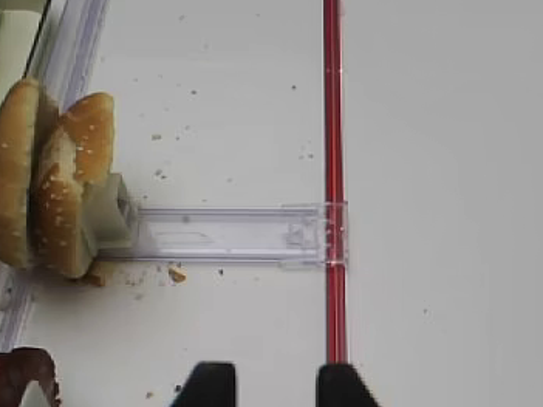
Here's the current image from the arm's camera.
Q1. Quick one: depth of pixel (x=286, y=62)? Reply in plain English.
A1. The distance between the lens and pixel (x=286, y=62) is 47.1 centimetres.

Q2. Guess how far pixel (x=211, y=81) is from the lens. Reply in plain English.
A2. From the lens, pixel (x=211, y=81) is about 46.3 centimetres away.

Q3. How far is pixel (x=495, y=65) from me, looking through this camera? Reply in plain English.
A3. Looking through the camera, pixel (x=495, y=65) is about 46.2 centimetres away.

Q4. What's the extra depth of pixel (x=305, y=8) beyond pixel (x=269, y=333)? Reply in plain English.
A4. Seen from the camera, pixel (x=305, y=8) lies further off than pixel (x=269, y=333) by about 14.2 centimetres.

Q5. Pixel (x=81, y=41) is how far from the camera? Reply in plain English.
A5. Judging by eye, pixel (x=81, y=41) is 49.0 centimetres from the camera.

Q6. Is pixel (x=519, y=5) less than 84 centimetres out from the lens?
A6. Yes

